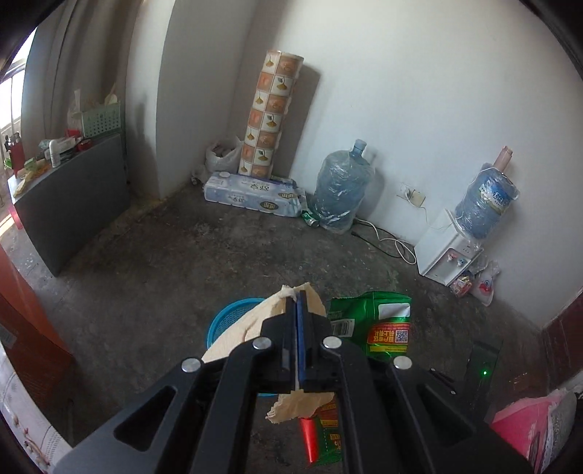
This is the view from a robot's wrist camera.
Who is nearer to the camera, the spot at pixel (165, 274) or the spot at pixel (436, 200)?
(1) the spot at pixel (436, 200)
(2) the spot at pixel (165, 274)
(2)
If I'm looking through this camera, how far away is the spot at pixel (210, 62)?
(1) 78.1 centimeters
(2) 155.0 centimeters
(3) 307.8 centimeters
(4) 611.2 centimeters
(1)
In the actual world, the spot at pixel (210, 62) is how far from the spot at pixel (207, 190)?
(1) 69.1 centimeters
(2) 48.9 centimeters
(1)
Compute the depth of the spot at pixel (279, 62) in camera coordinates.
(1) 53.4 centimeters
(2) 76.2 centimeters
(2)
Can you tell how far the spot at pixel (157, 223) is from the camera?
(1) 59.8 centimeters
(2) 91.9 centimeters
(2)
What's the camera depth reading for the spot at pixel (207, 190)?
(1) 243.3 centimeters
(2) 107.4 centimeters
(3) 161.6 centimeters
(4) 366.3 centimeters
(2)
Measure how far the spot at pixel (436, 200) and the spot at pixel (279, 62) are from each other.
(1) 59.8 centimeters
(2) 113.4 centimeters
(2)
